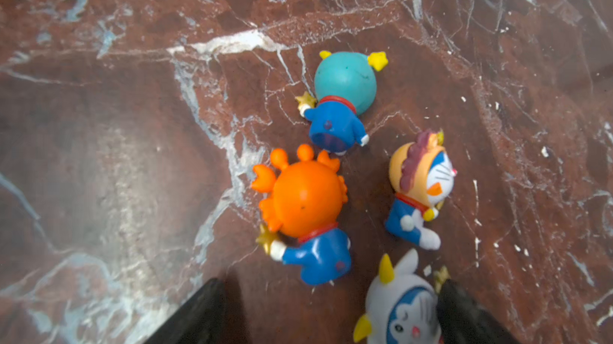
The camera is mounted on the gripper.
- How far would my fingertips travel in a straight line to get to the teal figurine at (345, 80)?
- 7.8 cm, roughly.
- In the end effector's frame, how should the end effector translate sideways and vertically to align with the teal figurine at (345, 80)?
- Aligning the claw with the teal figurine at (345, 80) in the gripper's frame takes 0.9 cm to the right and 6.2 cm up.
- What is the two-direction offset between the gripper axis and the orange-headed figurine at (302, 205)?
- It's 0.8 cm to the left and 2.9 cm up in the gripper's frame.
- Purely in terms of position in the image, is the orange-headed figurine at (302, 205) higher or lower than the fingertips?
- In the image, the orange-headed figurine at (302, 205) appears higher than the fingertips.
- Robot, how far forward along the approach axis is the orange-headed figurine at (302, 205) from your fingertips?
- About 1.1 cm.
